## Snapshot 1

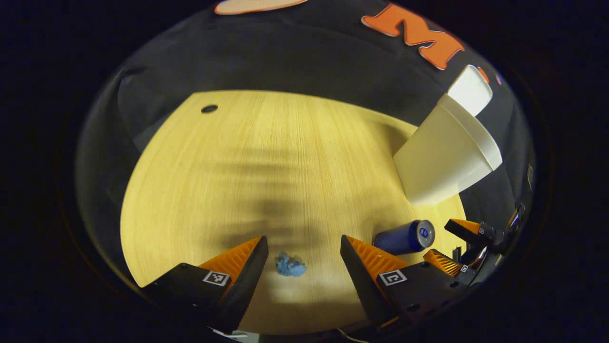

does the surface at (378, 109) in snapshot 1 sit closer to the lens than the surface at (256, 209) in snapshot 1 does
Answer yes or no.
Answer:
No.
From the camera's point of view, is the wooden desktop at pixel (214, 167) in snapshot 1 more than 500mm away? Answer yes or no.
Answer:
No.
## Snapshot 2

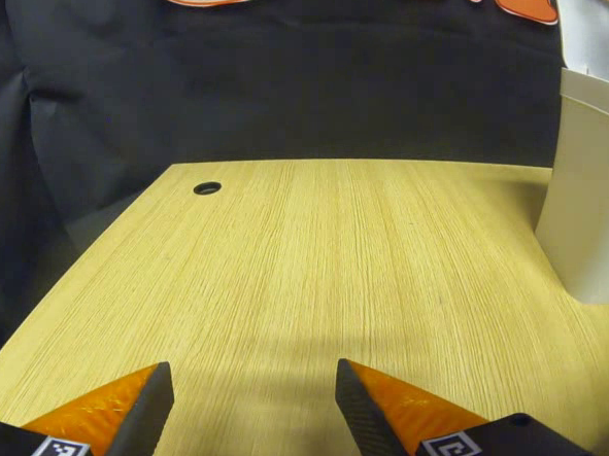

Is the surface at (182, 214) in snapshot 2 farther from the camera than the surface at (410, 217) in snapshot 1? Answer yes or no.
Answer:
Yes.
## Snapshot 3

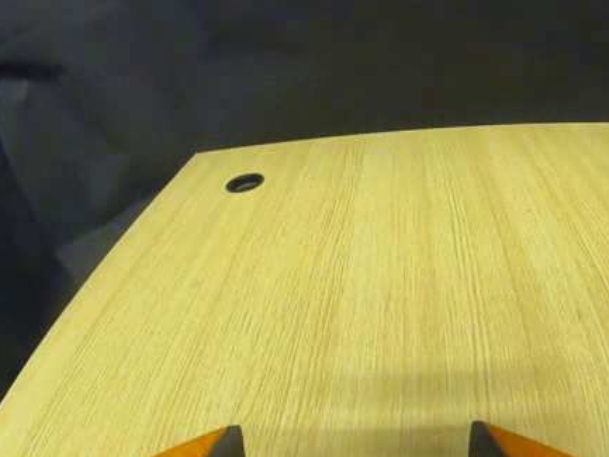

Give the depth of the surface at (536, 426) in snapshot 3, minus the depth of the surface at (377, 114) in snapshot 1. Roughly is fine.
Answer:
-348mm.
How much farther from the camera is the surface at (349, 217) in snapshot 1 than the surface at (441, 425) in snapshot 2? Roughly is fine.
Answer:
198mm.
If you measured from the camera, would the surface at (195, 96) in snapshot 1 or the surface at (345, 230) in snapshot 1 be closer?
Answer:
The surface at (345, 230) in snapshot 1.
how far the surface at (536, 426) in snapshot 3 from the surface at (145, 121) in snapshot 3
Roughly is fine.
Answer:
636mm.
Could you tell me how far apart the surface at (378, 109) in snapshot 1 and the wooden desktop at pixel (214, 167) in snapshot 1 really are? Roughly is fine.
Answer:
580mm.
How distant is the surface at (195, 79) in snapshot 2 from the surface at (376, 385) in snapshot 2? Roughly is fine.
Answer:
563mm.
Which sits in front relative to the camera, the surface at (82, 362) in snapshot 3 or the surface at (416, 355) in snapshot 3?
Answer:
The surface at (416, 355) in snapshot 3.
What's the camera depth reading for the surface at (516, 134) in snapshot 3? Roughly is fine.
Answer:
512mm.
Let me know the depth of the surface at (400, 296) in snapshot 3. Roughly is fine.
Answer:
309mm.
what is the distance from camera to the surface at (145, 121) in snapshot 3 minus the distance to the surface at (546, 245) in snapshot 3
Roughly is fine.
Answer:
303mm.
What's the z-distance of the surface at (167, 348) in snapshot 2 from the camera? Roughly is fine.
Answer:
246mm.
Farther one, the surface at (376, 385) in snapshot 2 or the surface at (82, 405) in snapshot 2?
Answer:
The surface at (376, 385) in snapshot 2.
